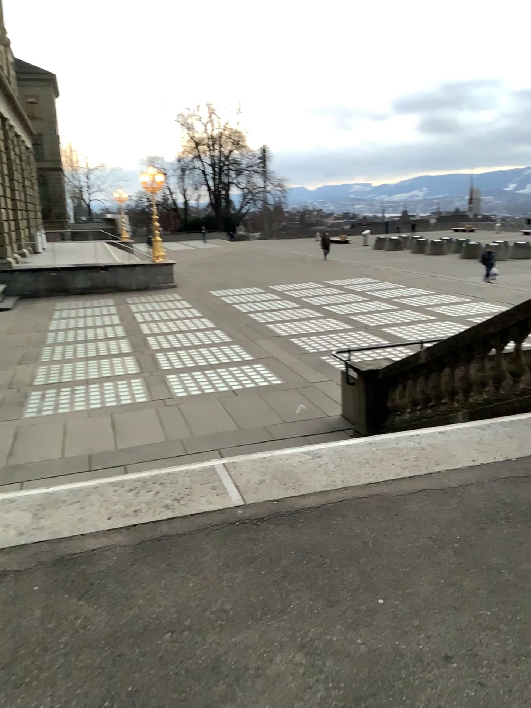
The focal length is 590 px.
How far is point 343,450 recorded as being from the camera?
3779 millimetres

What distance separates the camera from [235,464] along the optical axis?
3672 millimetres

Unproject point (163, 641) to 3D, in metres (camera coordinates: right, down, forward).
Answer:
(-0.37, 1.07, 2.13)

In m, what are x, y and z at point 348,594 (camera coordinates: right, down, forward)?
(0.34, 1.00, 2.37)

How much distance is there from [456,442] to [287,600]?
6.34 feet

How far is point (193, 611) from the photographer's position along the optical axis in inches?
90.4

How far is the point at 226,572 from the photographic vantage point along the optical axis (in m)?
2.54

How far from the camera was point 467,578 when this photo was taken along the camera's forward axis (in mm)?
2451

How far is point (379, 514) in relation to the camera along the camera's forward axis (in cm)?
297

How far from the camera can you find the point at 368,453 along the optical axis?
373cm

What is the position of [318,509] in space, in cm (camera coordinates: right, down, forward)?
(28, 84, 305)

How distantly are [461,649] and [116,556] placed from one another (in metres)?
1.52

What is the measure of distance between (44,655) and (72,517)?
3.29 feet

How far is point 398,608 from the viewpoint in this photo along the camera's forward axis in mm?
2287

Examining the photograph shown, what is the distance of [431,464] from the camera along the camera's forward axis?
353 centimetres

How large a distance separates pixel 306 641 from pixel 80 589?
986mm
